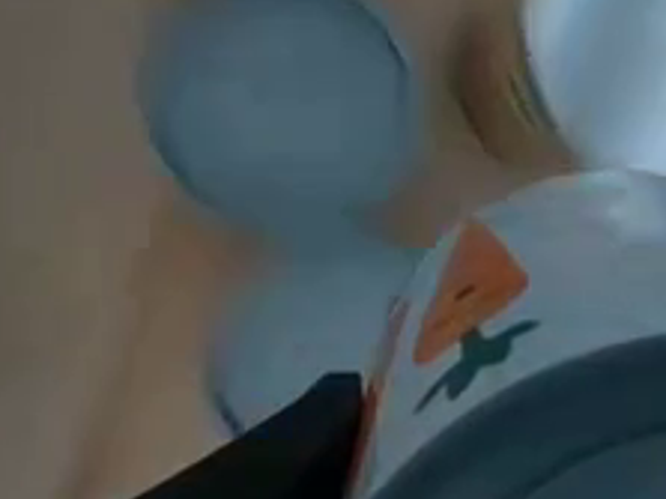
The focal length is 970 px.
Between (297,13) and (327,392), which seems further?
(297,13)

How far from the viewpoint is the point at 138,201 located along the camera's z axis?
288 mm

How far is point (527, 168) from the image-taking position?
0.277m

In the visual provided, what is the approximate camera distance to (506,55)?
0.233m

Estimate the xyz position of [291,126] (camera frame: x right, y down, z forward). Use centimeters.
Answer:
(-0.9, -2.9, 23.8)

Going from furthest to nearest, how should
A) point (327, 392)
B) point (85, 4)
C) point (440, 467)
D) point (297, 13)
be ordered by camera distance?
point (85, 4) → point (297, 13) → point (327, 392) → point (440, 467)

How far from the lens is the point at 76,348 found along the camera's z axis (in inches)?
11.47

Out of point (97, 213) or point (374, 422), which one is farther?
point (97, 213)

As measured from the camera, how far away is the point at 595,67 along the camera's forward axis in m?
0.194

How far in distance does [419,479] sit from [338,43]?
0.178 m

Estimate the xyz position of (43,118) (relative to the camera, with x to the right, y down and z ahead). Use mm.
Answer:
(-74, -35, 285)

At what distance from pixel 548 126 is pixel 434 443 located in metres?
0.143

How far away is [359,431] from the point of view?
0.095m

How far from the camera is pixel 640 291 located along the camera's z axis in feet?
0.243

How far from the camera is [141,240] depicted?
0.949ft

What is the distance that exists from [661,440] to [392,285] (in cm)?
16.8

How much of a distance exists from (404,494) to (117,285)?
22.9 cm

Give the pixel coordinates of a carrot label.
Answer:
[473,291]
